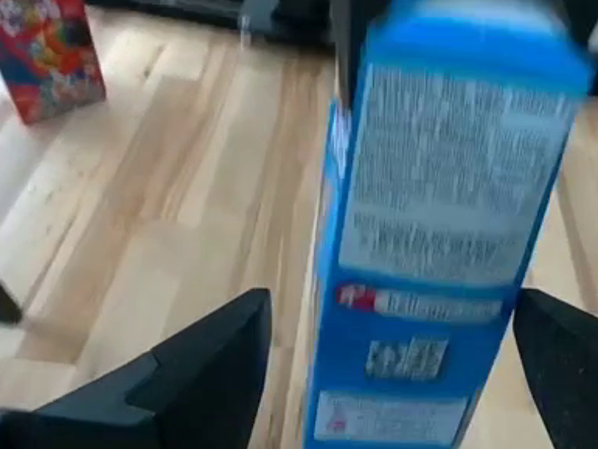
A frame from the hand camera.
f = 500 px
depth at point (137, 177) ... 0.422m
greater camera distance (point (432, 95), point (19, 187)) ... point (19, 187)
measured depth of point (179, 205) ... 0.409m
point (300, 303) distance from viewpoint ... 0.364m
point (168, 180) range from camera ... 0.424m
